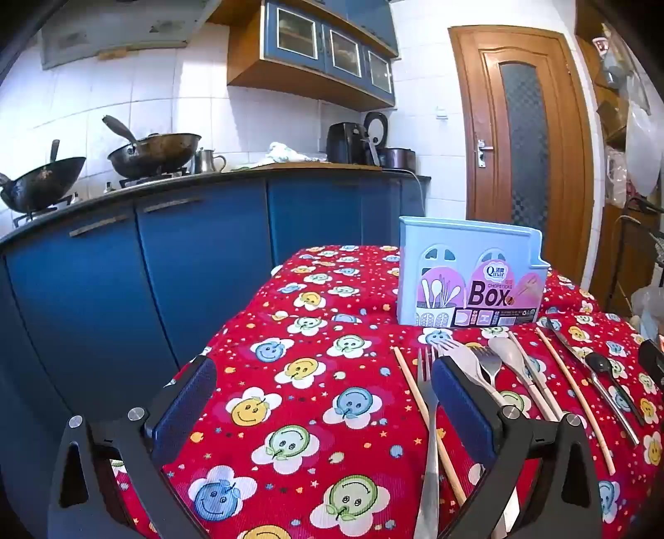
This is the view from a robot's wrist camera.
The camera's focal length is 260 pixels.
Query: So which is further, the spot at <517, 315> or the spot at <471, 179>? Reply in plain English.
Result: Given the spot at <517, 315> and the spot at <471, 179>, the farther one from the lens is the spot at <471, 179>.
Query: Tell me the distance from the viewpoint to the beige spoon located at <511, 353>. [inches] Reply in plain English.
Result: From where the picture was taken, the beige spoon located at <511, 353> is about 7.2 in away.
Query: Give a pixel on a red flowered tablecloth, and its distance along the optical axis in inches.
Result: <316, 373>, 7.8 in
Query: Determine whether the spot at <412, 356> is positioned at a distance of less than 4 in from the camera.
Result: No
